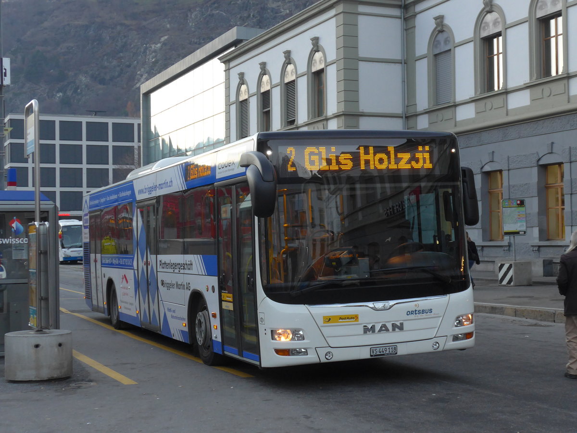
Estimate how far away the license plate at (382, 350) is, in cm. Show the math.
Endpoints: (369, 352), (397, 350)
Real span ≈ 29.1 cm
Span in pixels = sqrt((397 - 369)^2 + (352 - 350)^2) = 28 px
Focal length ≈ 980 px
Distance = focal length * real span / span in pixels = 980 * 29.1 / 28 = 1018.5 cm
